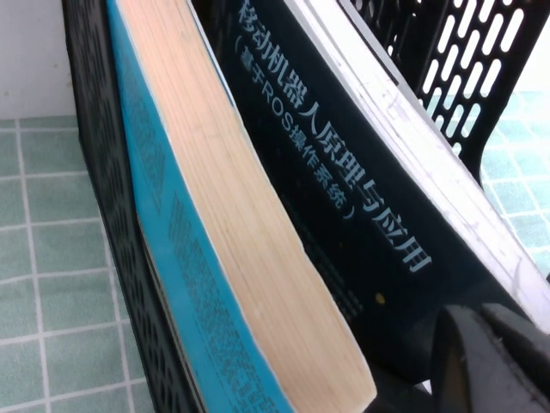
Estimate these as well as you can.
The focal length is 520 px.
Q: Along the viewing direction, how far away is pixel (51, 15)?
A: 0.351 meters
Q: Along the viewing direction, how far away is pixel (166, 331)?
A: 0.270 meters
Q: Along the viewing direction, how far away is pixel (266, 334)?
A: 0.138 meters
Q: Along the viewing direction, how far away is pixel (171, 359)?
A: 0.267 meters
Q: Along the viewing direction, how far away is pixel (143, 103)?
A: 0.181 meters
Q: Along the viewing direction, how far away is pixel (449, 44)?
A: 0.355 meters
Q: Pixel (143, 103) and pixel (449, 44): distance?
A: 0.250 meters
